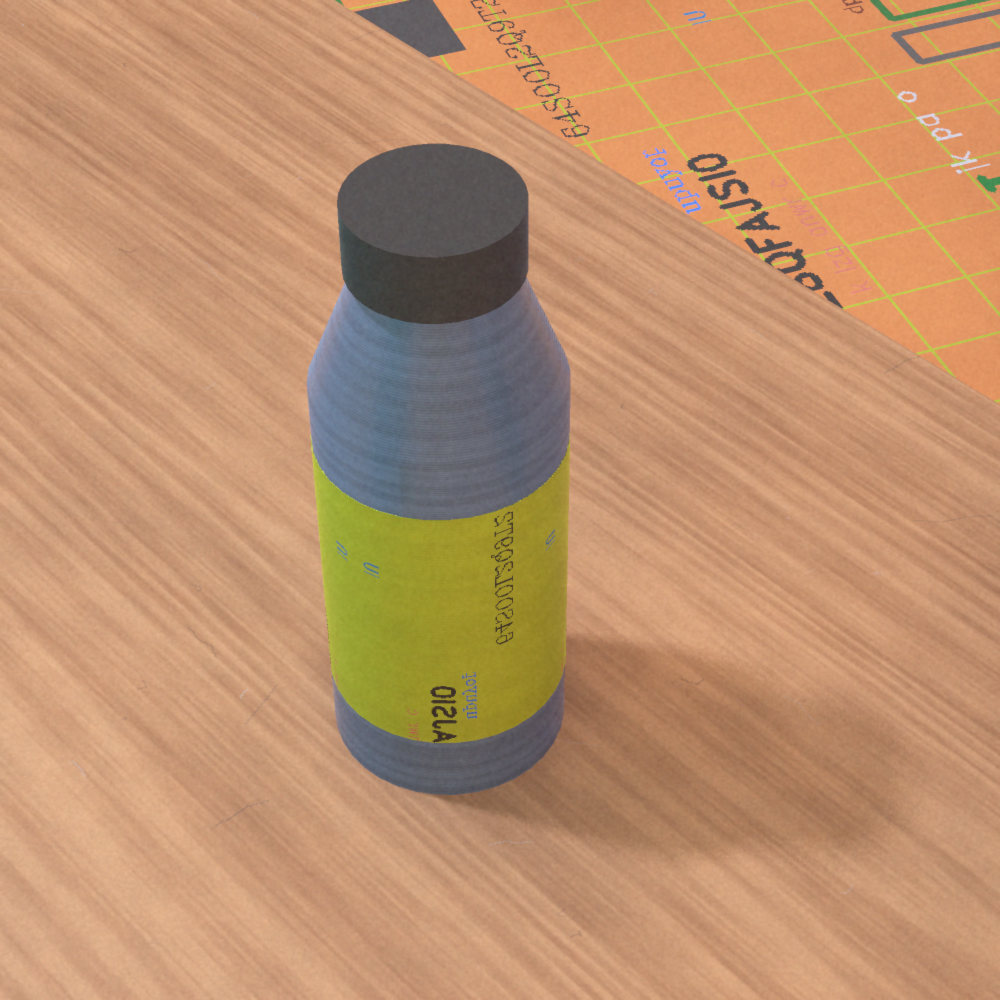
Of pixel 332,244 and the bottle located at 441,476, the one farther from the camera is pixel 332,244.
The segment joining pixel 332,244 and the bottle located at 441,476 has a length of 19.0 cm.
Pixel 850,51 and pixel 798,153 sit about 5.1 cm from each other.
From the lens, pixel 405,480 is about 36.1 cm away.
Looking at pixel 306,538 and pixel 850,51, what sits nearer the lens is pixel 306,538.
